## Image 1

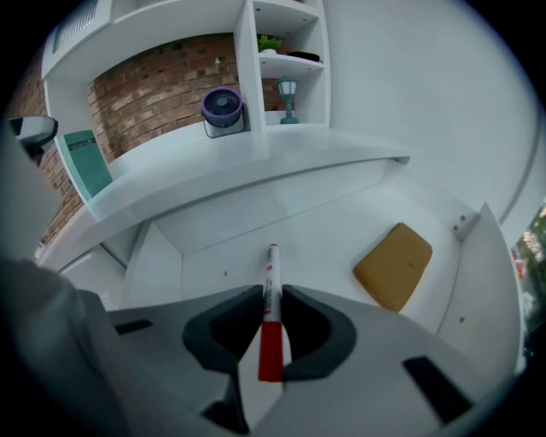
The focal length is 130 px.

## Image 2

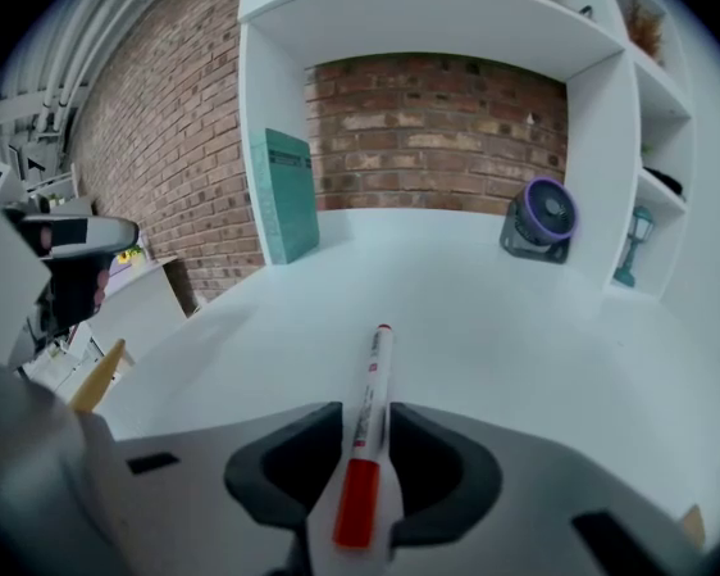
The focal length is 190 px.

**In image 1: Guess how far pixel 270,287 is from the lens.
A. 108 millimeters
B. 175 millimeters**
A

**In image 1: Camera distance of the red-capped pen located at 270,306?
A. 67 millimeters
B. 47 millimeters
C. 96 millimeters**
C

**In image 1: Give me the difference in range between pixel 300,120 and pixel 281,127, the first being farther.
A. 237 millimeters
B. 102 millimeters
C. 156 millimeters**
C

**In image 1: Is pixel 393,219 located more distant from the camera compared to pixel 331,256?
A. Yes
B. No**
A

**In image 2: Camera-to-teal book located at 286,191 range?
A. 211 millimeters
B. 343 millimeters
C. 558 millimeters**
B

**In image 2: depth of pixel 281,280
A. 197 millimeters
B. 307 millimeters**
B

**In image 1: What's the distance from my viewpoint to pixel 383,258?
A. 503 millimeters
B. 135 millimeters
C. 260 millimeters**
B

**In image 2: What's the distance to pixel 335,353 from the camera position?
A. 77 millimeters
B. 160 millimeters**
B

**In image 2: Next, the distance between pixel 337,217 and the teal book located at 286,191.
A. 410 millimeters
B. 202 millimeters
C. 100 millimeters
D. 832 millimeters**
B

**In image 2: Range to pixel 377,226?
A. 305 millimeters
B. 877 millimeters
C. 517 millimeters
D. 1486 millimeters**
C

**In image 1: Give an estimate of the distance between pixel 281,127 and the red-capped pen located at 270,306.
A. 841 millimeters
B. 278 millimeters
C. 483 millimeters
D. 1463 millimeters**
C

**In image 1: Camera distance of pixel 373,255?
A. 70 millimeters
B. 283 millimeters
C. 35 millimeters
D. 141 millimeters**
D

